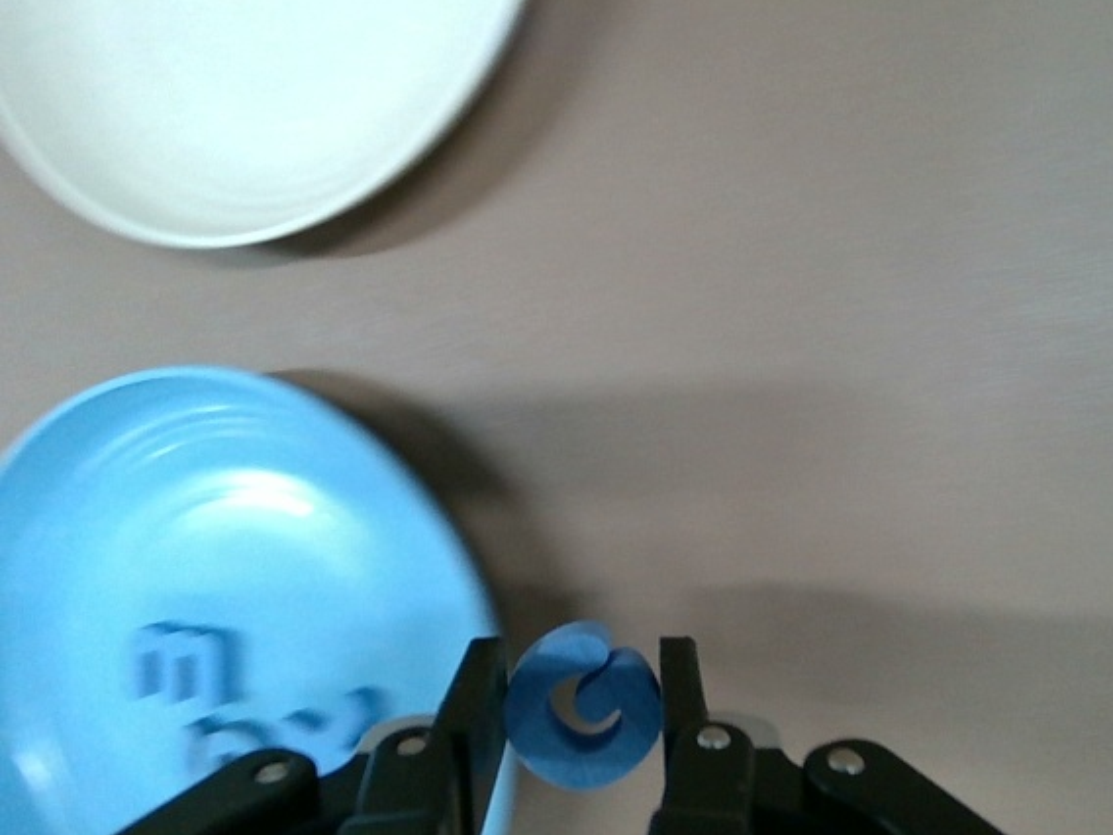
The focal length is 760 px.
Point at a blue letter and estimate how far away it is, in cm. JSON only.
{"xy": [584, 706], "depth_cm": 14.6}
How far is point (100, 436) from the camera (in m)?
0.242
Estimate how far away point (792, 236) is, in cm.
20.0
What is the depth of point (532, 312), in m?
0.220
